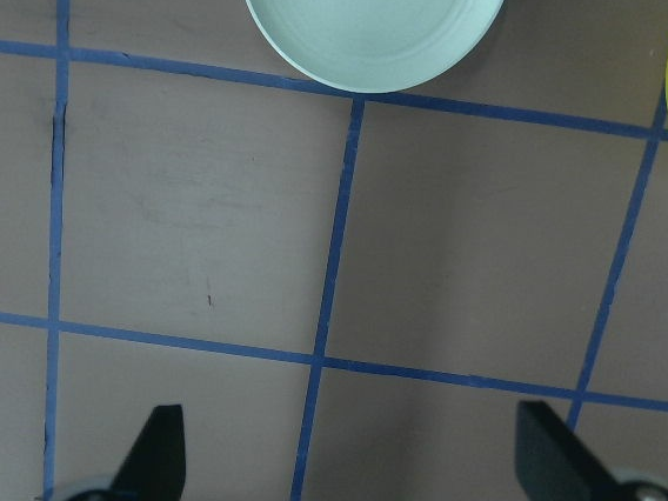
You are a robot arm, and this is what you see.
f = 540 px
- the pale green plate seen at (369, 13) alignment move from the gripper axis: 38 millimeters to the right; 189 millimeters up.
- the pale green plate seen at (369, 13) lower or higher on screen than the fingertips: Higher.
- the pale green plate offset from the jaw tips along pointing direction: 281 millimeters.
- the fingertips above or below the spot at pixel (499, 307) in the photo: Below.
